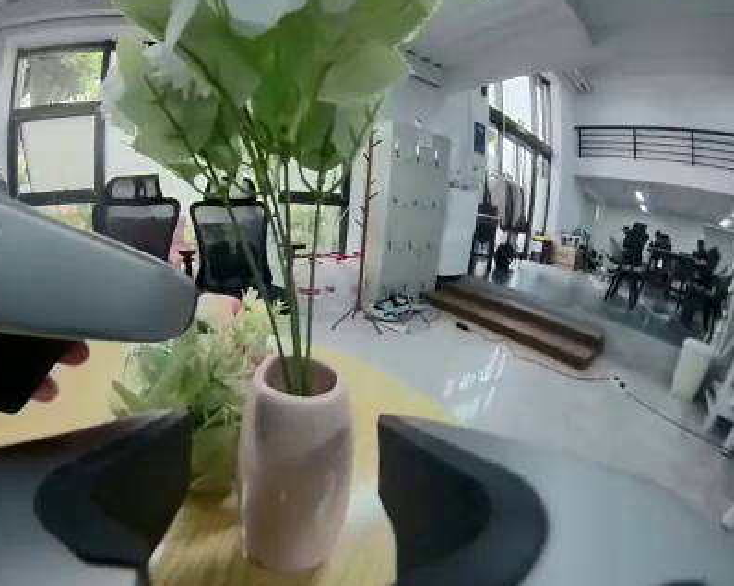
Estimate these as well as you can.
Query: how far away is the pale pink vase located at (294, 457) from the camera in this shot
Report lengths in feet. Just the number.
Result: 0.3
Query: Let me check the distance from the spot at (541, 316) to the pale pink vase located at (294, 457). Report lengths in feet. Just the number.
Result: 9.4
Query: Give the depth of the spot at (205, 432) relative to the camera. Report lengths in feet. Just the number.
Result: 0.5
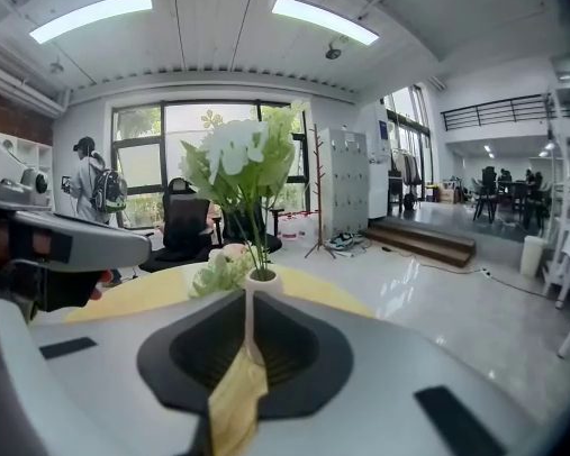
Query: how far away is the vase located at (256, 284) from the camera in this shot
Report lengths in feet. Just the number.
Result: 0.5
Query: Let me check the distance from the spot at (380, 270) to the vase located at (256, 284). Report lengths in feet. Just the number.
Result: 6.8
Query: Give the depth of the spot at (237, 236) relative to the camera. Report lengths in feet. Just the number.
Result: 5.9
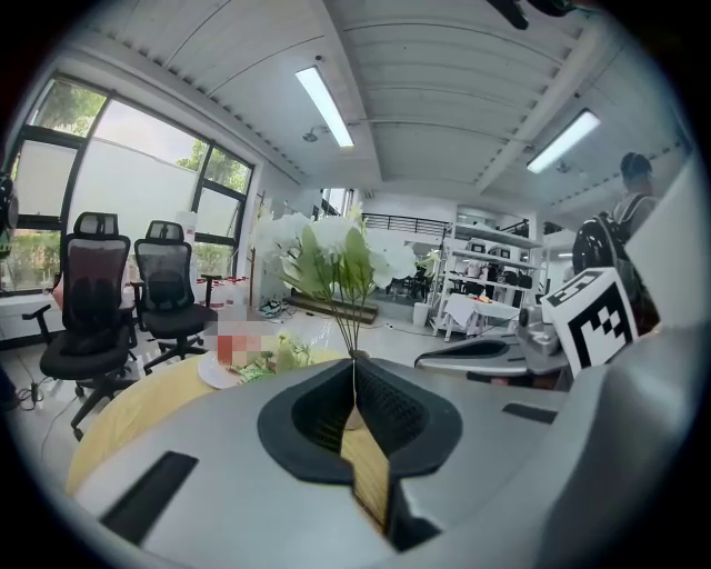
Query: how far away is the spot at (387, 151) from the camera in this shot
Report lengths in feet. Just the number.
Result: 7.4
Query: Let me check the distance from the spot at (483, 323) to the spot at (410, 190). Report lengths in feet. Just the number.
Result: 8.8
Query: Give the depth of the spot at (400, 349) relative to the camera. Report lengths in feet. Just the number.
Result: 6.4
